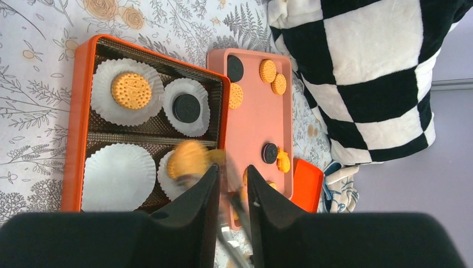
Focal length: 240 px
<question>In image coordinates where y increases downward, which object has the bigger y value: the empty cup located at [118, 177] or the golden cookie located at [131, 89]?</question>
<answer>The empty cup.</answer>
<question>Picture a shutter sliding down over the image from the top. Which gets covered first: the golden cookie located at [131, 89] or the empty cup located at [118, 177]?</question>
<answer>The golden cookie.</answer>
